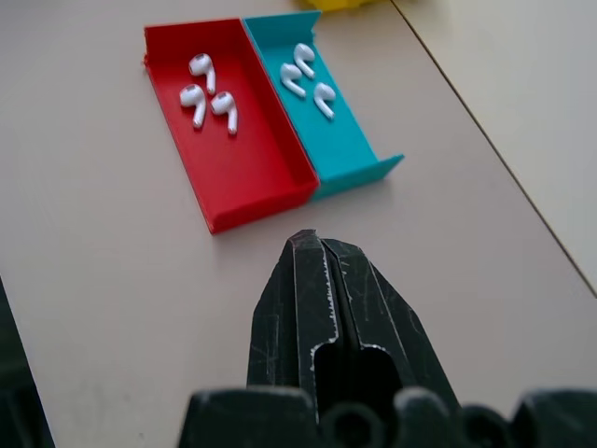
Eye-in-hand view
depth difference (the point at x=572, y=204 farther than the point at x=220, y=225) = 105 mm
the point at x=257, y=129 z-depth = 271 mm
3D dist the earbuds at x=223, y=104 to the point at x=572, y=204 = 318 mm
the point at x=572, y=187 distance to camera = 340 mm
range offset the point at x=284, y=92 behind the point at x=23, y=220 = 86 mm
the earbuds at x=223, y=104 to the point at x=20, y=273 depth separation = 65 mm
